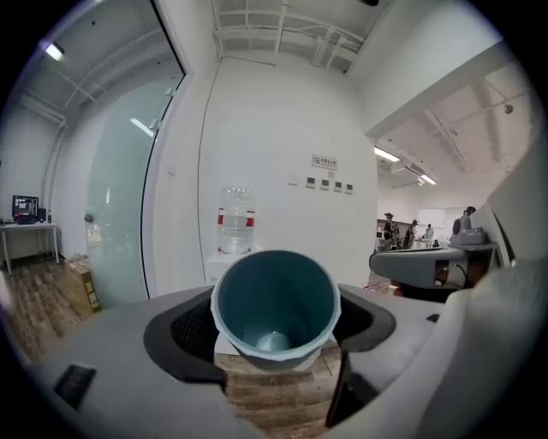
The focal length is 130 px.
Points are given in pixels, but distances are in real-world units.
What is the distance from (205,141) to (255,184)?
0.598m

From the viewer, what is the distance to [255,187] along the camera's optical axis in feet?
3.344

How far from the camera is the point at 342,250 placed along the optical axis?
1145 mm

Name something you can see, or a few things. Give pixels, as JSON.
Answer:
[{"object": "teal cup", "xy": [274, 309]}, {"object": "white water dispenser", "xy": [235, 249]}]

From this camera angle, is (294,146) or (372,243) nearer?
(294,146)

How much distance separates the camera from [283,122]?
1.037 meters

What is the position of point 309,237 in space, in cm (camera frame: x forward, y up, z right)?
(109.3, -15.1, 29.9)

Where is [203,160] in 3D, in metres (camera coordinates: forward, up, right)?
(0.947, 0.496, -0.602)

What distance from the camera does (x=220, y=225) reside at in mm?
779

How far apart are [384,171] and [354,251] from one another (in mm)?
4194

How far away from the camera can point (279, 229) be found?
1055 mm

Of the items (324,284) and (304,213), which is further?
(304,213)

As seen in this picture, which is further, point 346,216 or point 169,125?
point 346,216

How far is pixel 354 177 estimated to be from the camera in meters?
1.152

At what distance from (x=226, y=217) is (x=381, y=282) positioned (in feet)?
10.130

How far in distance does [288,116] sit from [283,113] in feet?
0.162

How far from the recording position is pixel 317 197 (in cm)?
109.6

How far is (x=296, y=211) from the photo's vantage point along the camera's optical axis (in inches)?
42.21
